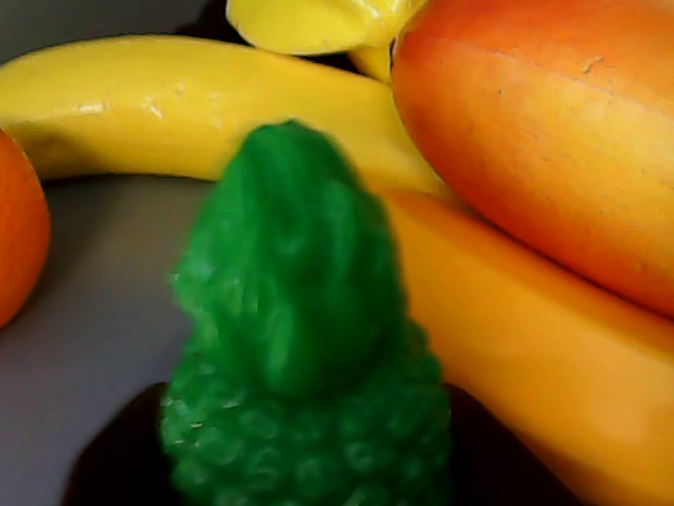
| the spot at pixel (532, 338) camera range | 124 millimeters |
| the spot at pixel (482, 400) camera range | 127 millimeters |
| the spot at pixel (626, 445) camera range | 113 millimeters |
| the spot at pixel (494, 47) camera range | 129 millimeters |
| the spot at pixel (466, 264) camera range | 137 millimeters |
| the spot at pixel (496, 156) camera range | 132 millimeters |
